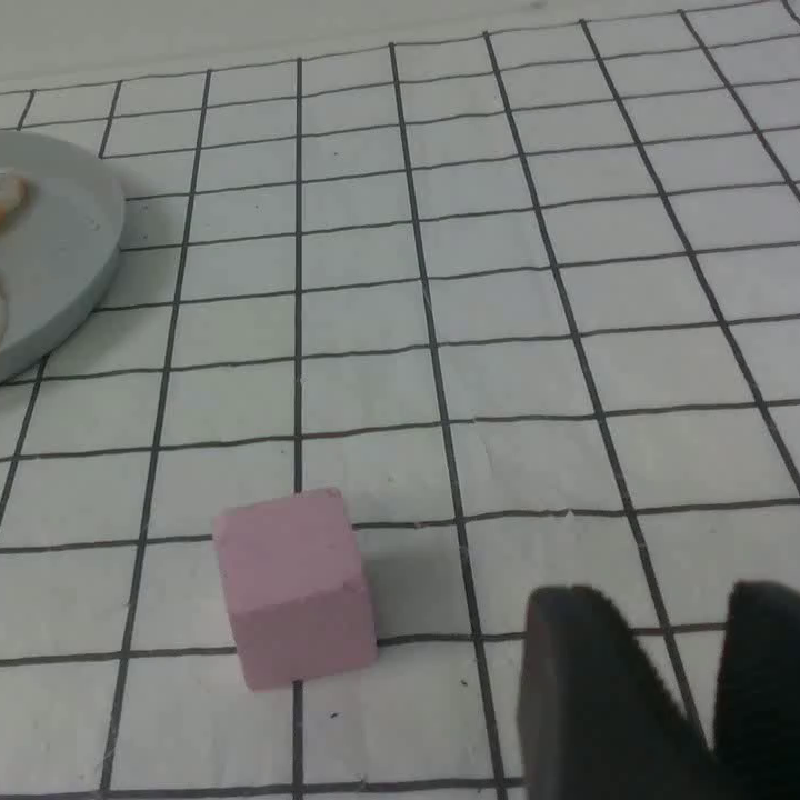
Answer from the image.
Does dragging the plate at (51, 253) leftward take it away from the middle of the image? yes
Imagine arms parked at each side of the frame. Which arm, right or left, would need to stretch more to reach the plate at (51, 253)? right
